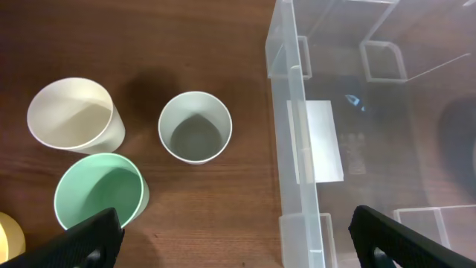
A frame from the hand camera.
**Would the hand remain short of the yellow bowl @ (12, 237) following a 0.2 m forward move along its axis? True or false?**
False.

**Would the hand remain short of the green cup @ (101, 184) following a 0.091 m forward move along its axis? True or false?**
True.

**Would the hand remain short of the white cup @ (73, 118) following a 0.1 m forward move along its axis? True or false?**
True.

**Before grasping the yellow bowl, what lateral and vertical alignment move is needed? I need it in meters. Tell me briefly.**
0.233 m left and 0.132 m down, roughly.

**Tell me whether the white cup @ (73, 118) is left or right of the end effector. Tell me briefly.**
Left.

**Test item: indicate whether the green cup @ (101, 184) is located left or right of the gripper. Tell me briefly.**
My answer: left.

